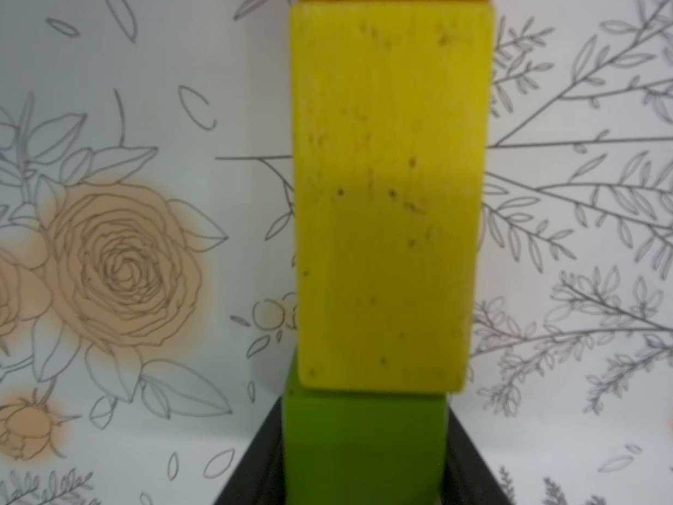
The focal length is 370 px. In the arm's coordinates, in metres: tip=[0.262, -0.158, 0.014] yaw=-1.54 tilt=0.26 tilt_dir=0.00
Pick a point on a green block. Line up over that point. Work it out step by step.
Green block: pixel (365, 444)
Where the gripper would land: (354, 410)
Offset right in the picture ≈ 0.001 m
Offset up in the picture ≈ 0.014 m (measured parallel to the ground, though from here the point appears below the landing spot)
Picture right, in the arm's axes = (cos(yaw), sin(yaw)) = (cos(-1.54), sin(-1.54)) = (0.031, -1.000)
Picture up, in the arm's axes = (-sin(yaw), cos(yaw)) = (1.000, 0.031)
Move = offset right · picture right + offset up · picture up = 0.001 · (0.031, -1.000) + 0.014 · (1.000, 0.031) = (0.014, -0.001) m
New position = tip + move = (0.262, -0.158) + (0.014, -0.001) = (0.276, -0.159) m
Distance to move = √(0.014² + (-0.001)²) = 0.014 m
Lined up already (within 0.02 m)? 0.014 < 0.02, so yes
